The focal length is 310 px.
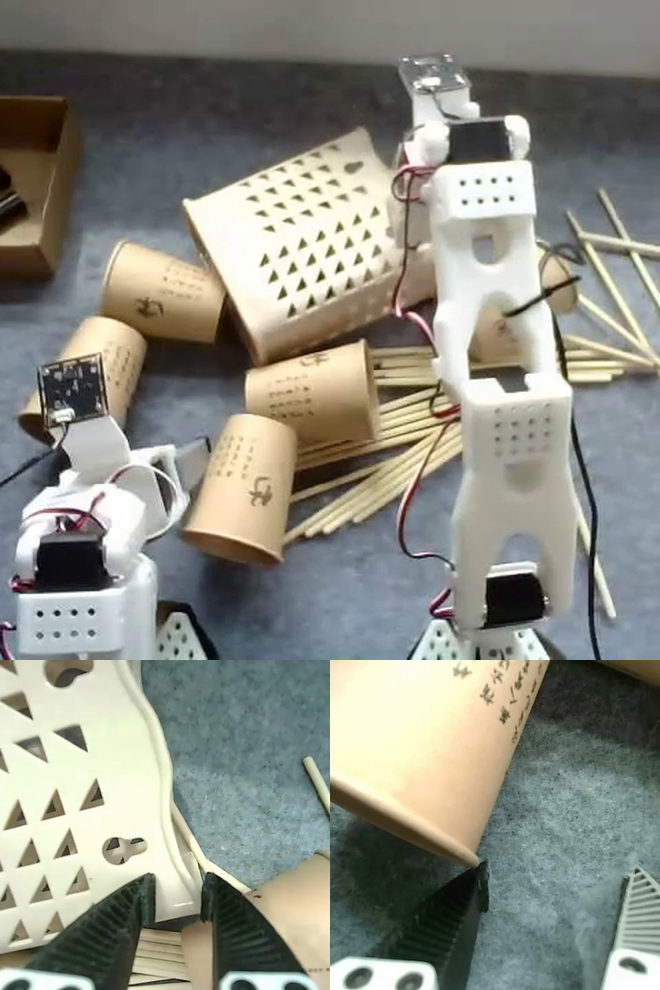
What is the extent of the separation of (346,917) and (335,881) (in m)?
0.016

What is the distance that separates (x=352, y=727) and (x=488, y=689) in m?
0.036

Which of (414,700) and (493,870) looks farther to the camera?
(493,870)

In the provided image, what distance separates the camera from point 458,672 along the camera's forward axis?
0.076 metres

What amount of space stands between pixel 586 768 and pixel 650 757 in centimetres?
3.2

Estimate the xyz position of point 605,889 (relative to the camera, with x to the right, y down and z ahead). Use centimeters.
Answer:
(5.0, 2.9, 13.7)

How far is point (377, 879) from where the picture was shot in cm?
13.4

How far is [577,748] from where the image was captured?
14.3cm

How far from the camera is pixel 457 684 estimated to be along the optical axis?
0.248 ft

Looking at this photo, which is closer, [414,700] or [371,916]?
[414,700]

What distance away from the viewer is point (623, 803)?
142 millimetres

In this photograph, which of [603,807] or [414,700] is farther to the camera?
[603,807]

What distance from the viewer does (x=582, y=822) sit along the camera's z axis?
5.50 inches

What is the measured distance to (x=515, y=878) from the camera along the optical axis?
0.136 m

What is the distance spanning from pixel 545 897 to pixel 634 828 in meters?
0.052

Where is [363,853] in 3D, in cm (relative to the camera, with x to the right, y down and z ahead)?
(-5.6, 1.2, 13.5)

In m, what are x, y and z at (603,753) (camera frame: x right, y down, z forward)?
(0.051, -0.033, 0.144)

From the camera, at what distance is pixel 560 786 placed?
141 millimetres

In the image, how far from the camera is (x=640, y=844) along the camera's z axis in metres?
0.140

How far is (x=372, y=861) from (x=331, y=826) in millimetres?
23

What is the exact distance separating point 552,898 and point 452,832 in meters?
0.078
